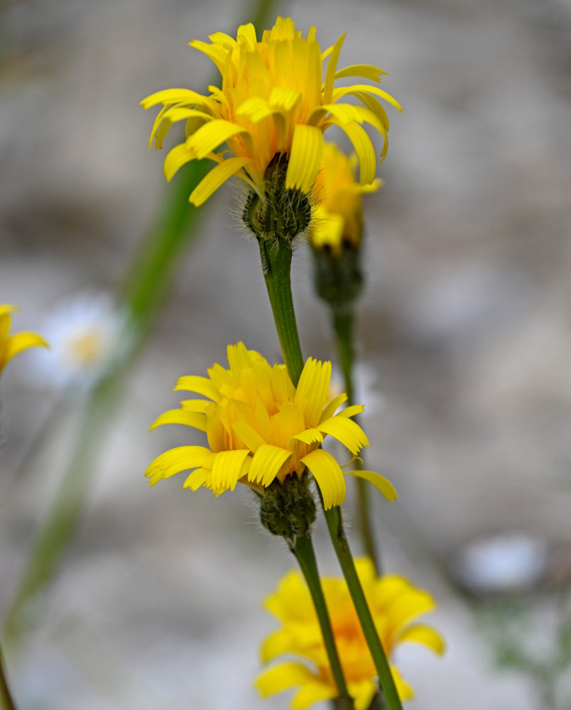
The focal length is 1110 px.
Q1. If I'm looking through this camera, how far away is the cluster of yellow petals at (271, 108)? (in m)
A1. 0.13

